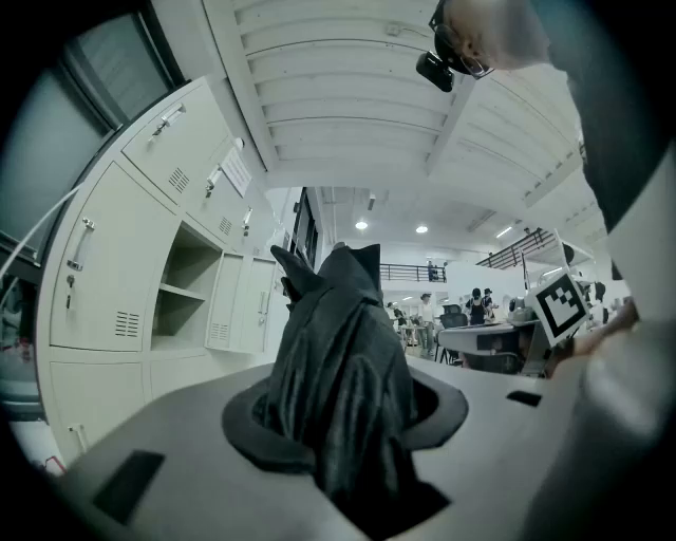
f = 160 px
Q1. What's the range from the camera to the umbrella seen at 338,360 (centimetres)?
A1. The depth is 6.8 centimetres.

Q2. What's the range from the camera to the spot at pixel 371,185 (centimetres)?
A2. The depth is 170.8 centimetres.

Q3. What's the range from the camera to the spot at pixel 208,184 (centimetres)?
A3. The depth is 47.5 centimetres.

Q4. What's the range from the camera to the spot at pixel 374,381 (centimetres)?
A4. The depth is 6.1 centimetres.

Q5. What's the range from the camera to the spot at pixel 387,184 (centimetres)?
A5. The depth is 165.3 centimetres.

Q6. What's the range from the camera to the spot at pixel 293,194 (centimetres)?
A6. The depth is 266.9 centimetres.

